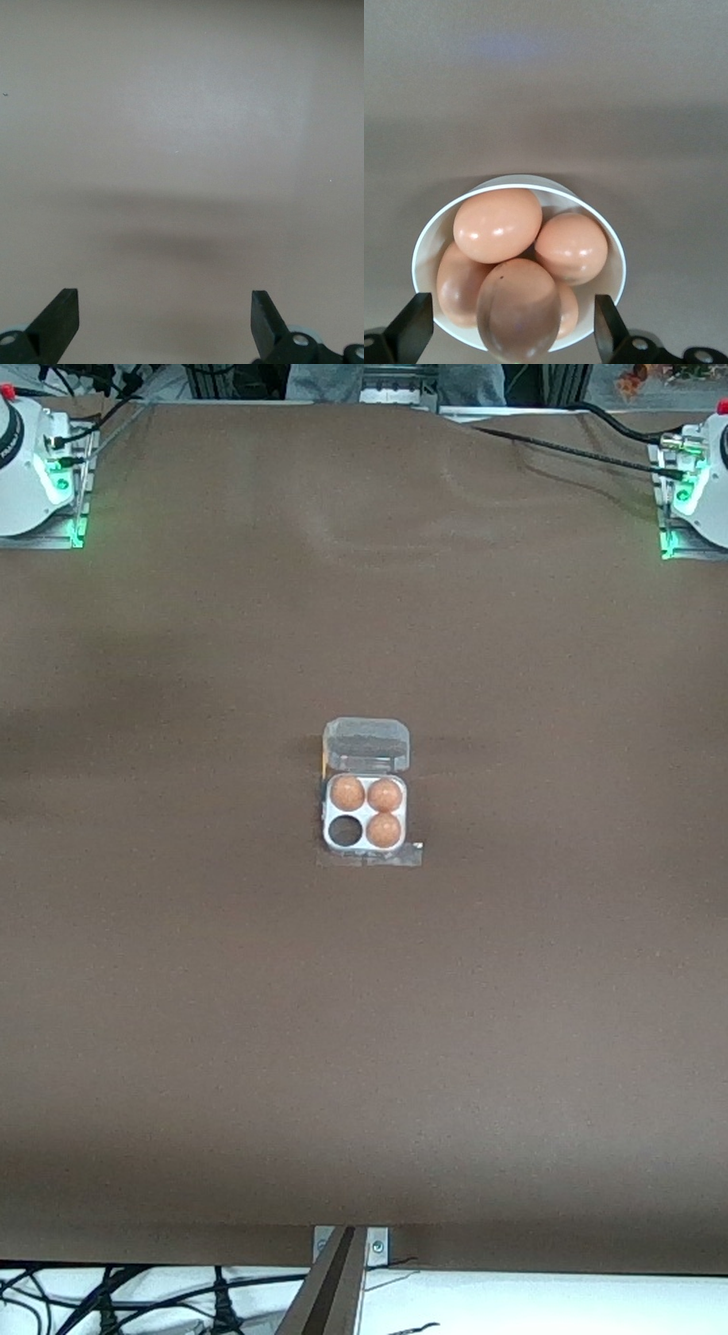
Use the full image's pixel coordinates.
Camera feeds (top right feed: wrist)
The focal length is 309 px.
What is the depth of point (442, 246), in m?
0.187
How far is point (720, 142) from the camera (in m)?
0.186
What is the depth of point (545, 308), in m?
0.142
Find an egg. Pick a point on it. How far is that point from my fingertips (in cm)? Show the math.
Where the fingertips would meet: at (515, 303), depth ≈ 16.4 cm
Egg: at (519, 310), depth ≈ 13.8 cm
Ahead = object depth - fingertip depth = 13.8 - 16.4 = -2.6 cm
Right of the fingertips ≈ 0.3 cm
Down from the fingertips ≈ -0.6 cm
Total distance = √(ahead² + right² + down²) = √((-2.6)² + 0.3² + (-0.6)²) = 2.7 cm
